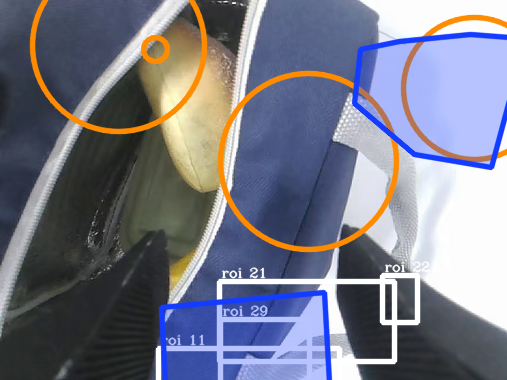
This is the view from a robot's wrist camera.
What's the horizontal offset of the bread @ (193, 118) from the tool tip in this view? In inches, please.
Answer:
left: 1.2
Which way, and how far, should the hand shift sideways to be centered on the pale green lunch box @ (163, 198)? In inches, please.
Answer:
left: 2.5
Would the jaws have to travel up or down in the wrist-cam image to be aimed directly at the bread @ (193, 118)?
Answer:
up
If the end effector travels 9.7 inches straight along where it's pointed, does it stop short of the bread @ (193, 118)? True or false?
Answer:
false
